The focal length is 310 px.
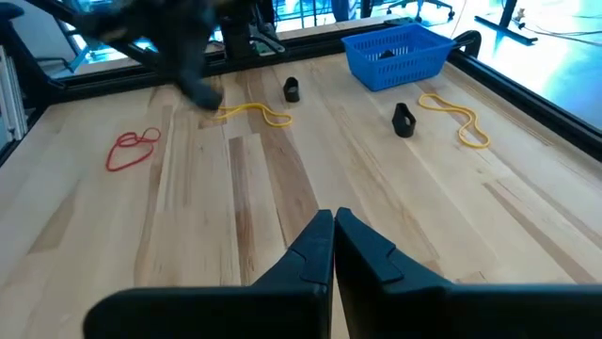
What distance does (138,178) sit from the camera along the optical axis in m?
0.383

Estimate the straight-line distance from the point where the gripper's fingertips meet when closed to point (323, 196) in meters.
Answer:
0.228

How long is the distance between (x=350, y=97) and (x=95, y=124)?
41.3cm

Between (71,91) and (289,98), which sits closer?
(289,98)

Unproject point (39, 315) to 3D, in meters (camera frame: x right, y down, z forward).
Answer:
(-0.228, 0.125, 0.260)

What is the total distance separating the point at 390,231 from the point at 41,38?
11.553ft

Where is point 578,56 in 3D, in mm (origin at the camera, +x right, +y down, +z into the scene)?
(2051, -847, 2290)

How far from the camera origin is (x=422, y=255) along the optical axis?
274mm

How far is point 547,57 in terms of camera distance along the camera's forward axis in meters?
2.337

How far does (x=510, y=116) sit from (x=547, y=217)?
0.591 feet

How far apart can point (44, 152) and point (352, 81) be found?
48.5 cm

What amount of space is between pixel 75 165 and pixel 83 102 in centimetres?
20.6

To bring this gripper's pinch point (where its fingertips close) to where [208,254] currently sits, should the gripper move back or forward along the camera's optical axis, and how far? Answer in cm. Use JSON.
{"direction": "forward", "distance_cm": 18.3}

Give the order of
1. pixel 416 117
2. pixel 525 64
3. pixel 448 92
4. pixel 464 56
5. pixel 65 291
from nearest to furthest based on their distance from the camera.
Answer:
1. pixel 65 291
2. pixel 416 117
3. pixel 448 92
4. pixel 464 56
5. pixel 525 64

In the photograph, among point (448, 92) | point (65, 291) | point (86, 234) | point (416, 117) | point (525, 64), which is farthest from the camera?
point (525, 64)

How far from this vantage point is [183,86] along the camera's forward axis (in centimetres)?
29.4

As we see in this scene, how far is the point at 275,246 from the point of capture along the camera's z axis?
0.294m

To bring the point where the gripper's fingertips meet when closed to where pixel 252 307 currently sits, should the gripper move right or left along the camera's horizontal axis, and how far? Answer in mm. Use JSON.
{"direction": "left", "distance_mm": 17}

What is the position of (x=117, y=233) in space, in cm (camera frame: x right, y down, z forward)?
(-20.0, 6.7, 32.1)

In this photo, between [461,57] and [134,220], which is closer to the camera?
[134,220]

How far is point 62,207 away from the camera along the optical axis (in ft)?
1.163

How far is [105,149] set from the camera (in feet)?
1.430

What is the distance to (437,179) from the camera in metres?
0.341

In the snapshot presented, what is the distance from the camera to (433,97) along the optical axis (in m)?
0.468

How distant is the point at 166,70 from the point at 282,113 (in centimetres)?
20.1

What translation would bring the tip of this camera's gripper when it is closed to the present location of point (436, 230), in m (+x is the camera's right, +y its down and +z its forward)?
(0.114, 0.040, 0.183)

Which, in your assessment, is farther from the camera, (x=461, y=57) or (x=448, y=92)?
(x=461, y=57)
